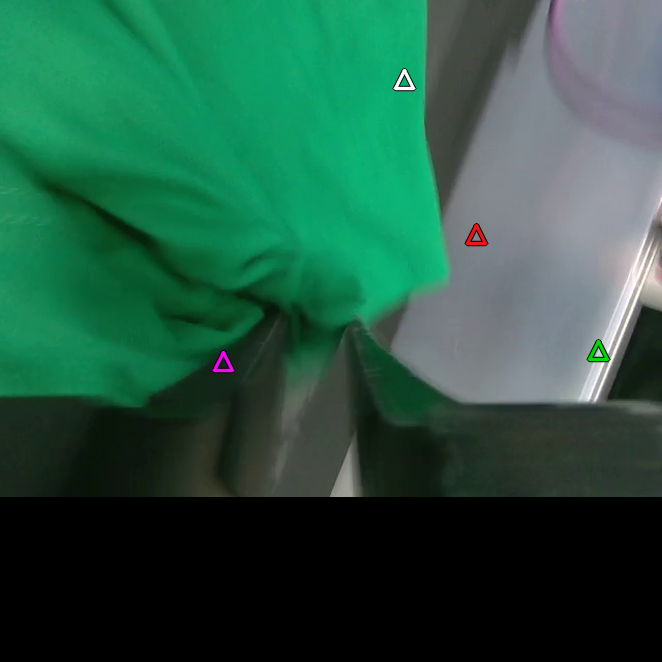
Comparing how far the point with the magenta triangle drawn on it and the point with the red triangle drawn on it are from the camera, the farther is the point with the red triangle drawn on it.
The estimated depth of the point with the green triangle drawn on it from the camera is 19.4 inches.
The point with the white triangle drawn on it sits 7.2 inches from the camera.
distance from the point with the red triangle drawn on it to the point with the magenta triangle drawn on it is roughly 9.1 inches
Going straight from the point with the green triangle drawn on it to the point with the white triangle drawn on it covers 18.5 inches.
